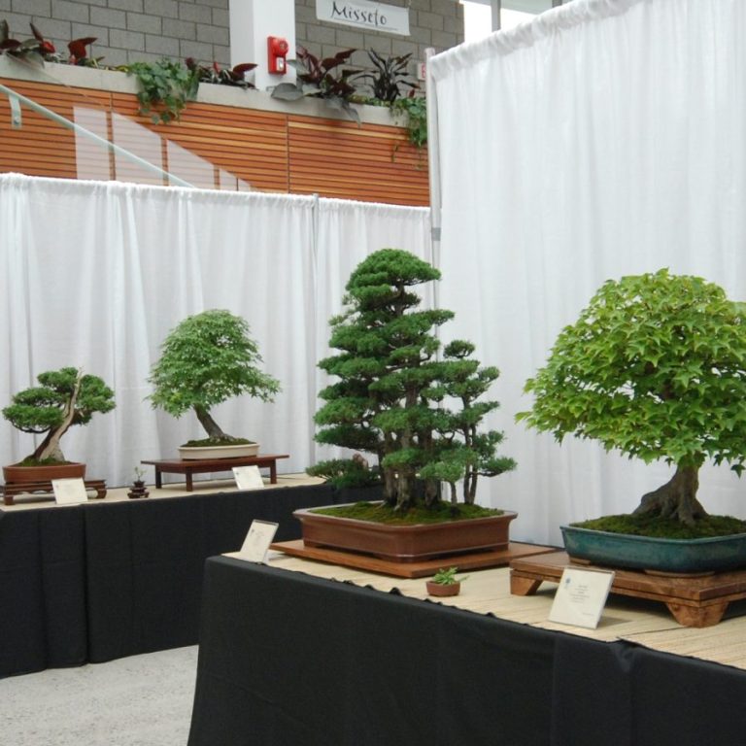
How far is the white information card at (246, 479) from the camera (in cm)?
383.2
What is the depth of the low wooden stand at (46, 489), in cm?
357.0
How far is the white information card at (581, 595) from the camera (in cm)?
156.1
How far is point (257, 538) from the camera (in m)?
2.242
